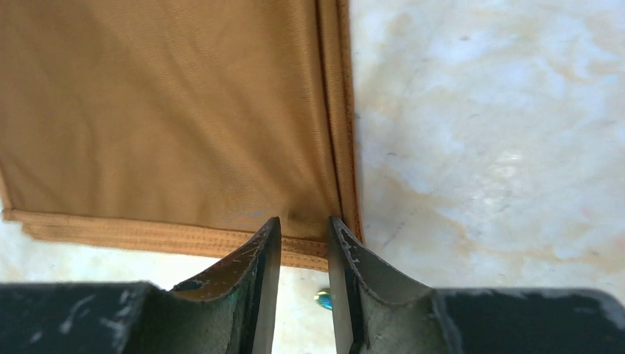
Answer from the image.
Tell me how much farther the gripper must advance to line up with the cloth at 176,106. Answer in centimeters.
Approx. 5.2 cm
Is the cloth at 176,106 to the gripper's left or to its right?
Left
